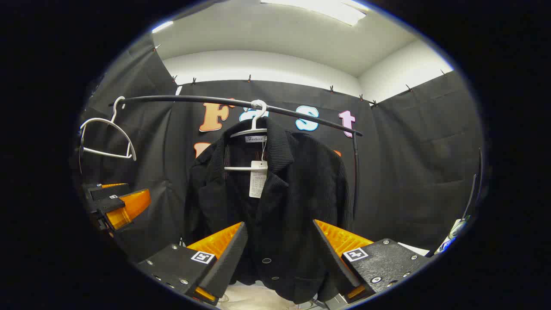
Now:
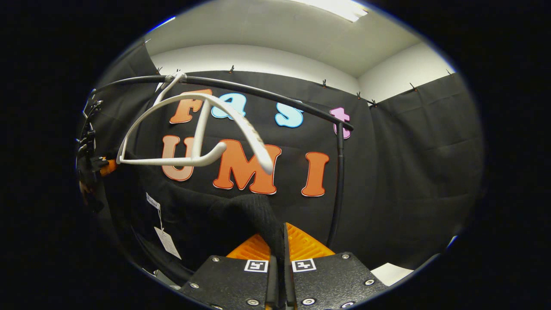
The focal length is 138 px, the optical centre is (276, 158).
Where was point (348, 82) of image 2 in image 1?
[350, 83]
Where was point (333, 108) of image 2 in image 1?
[341, 112]
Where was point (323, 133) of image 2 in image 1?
[335, 134]
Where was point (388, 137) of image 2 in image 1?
[387, 134]
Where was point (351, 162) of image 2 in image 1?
[359, 156]
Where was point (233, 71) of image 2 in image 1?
[251, 80]
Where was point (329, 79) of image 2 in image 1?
[334, 83]
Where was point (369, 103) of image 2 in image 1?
[370, 103]
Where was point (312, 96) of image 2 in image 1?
[323, 102]
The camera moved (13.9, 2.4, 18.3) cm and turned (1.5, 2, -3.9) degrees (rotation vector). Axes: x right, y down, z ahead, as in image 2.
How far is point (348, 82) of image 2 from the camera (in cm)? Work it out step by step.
In image 1: (350, 83)
Lens distortion: too large to triangulate
Depth by eye ≈ 143.7 cm
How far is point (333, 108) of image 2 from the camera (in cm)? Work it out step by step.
In image 1: (341, 112)
Lens distortion: too large to triangulate
Depth by eye ≈ 86.5 cm
